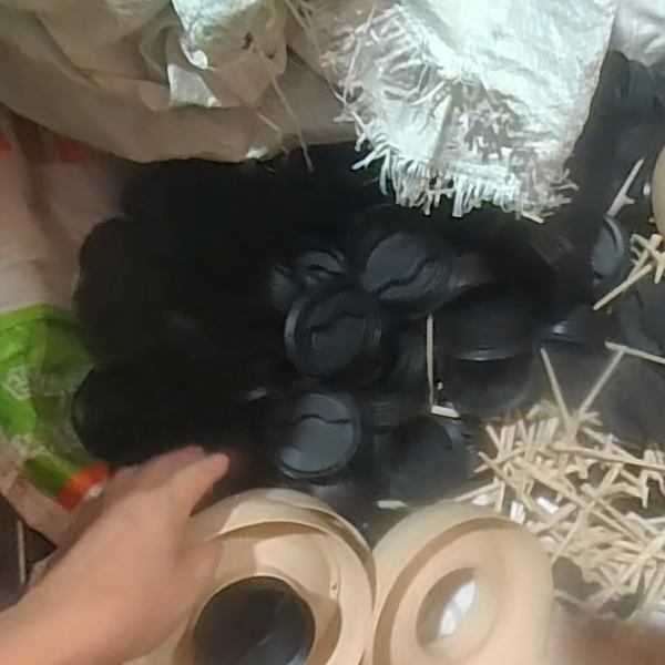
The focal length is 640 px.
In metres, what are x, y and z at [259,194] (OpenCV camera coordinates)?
(-0.061, -0.117, 0.545)

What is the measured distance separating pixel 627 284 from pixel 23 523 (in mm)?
479

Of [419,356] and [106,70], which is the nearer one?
[106,70]

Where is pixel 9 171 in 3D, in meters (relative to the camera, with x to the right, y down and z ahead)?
(-0.234, -0.117, 0.466)

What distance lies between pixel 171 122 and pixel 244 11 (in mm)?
116

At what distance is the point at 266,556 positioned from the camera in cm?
42.4

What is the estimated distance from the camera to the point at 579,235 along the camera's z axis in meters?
0.56

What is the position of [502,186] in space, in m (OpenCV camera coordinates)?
(0.105, -0.090, 0.398)

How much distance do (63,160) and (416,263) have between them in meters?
0.31

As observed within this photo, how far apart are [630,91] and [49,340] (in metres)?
0.51

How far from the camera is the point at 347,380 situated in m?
0.48

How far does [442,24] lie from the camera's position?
1.221 ft

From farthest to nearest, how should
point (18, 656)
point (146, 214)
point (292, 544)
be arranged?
point (146, 214), point (292, 544), point (18, 656)

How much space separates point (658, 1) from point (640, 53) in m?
0.04

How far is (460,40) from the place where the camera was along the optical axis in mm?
373

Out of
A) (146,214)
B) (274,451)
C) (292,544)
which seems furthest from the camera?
(146,214)

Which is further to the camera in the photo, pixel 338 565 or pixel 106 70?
pixel 338 565

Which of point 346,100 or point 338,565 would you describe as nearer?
point 346,100

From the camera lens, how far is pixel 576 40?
0.34 m

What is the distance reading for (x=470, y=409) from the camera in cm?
53.0

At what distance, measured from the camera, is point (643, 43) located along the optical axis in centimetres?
56.4

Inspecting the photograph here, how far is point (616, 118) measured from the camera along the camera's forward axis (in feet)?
1.78

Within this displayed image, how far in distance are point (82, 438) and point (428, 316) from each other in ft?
0.96
